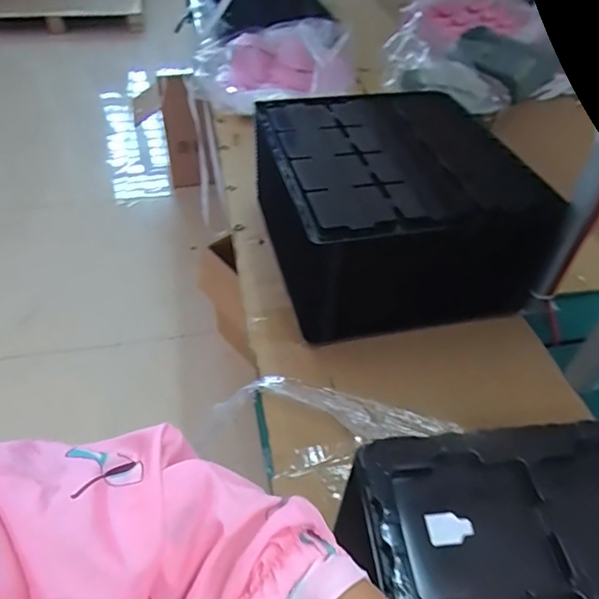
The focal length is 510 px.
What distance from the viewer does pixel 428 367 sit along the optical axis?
694 mm

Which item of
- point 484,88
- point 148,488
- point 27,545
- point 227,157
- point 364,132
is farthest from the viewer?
point 484,88

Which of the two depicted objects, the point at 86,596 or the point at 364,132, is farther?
the point at 364,132

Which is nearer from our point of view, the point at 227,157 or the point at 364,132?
the point at 364,132

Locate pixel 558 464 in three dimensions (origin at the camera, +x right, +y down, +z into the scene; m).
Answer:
(0.180, 0.115, 0.354)

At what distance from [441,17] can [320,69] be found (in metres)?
0.63

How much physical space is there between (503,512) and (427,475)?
0.172 ft

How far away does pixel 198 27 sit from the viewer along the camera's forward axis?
1.83 m

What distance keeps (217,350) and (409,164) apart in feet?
3.54

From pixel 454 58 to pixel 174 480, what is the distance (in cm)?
128.5

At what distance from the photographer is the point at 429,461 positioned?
0.35 metres

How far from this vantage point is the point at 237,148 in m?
1.07

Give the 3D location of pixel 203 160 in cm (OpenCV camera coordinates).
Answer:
(-33.7, -49.0, 178.7)

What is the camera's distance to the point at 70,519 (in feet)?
0.62

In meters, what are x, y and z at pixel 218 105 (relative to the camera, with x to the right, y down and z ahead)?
(-0.198, -0.473, 1.237)

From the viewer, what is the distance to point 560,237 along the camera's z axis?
0.68 m

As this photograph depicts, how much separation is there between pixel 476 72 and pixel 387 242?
90.5cm

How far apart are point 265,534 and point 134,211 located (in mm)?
2638

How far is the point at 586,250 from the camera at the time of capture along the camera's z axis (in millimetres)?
868

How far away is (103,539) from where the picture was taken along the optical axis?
19.3cm

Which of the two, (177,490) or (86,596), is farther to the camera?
(177,490)

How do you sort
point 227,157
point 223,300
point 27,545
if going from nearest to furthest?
point 27,545 < point 227,157 < point 223,300

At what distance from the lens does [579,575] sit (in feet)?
0.99
